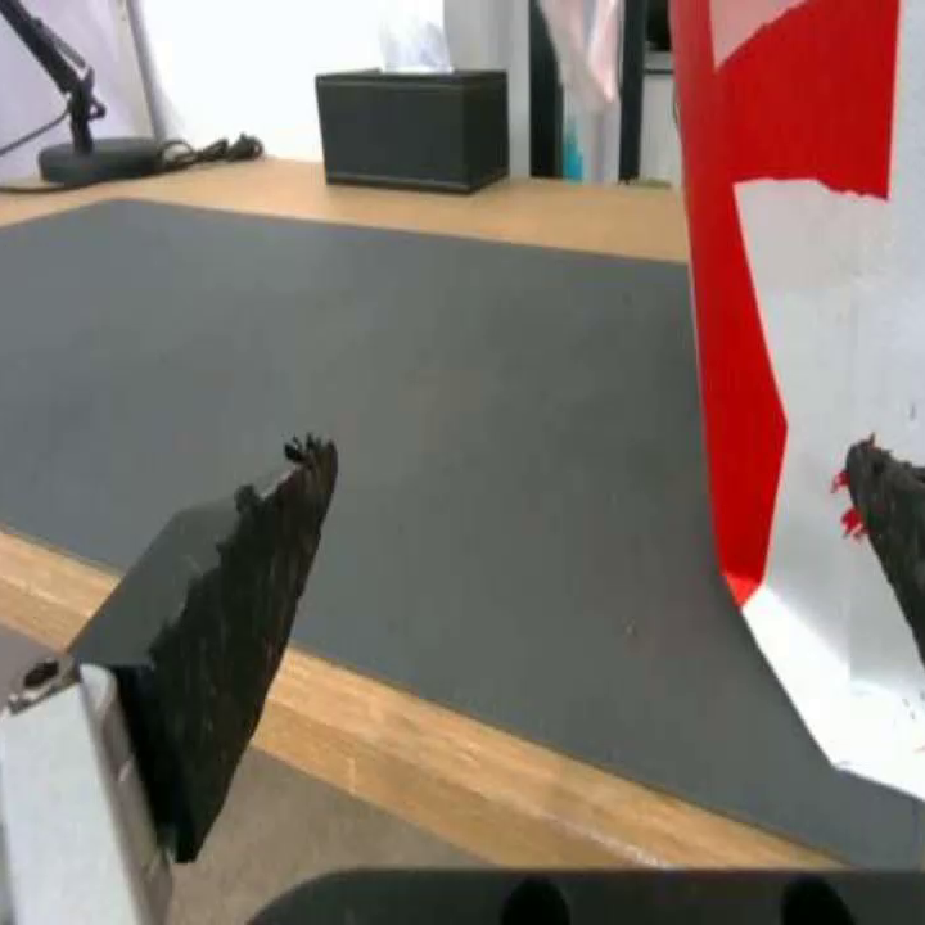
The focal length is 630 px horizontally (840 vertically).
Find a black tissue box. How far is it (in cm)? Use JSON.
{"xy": [395, 130], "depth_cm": 73.1}
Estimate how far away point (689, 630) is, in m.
0.224
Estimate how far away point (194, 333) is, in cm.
42.7
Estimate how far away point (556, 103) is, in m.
0.925
